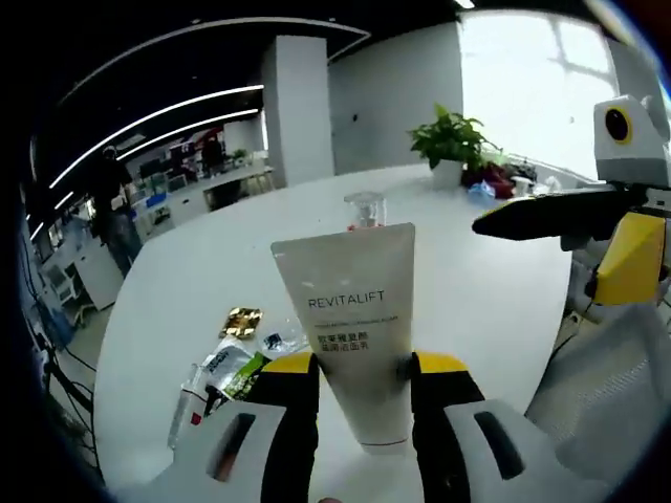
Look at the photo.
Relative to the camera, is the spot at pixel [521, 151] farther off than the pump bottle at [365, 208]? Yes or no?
Yes
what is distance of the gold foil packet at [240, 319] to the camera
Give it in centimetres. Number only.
30.4
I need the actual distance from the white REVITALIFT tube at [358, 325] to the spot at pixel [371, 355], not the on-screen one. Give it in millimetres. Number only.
18
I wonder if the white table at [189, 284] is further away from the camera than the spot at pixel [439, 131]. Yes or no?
No
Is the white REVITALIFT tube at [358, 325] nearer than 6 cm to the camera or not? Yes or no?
No
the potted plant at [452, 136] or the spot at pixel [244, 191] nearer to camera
potted plant at [452, 136]
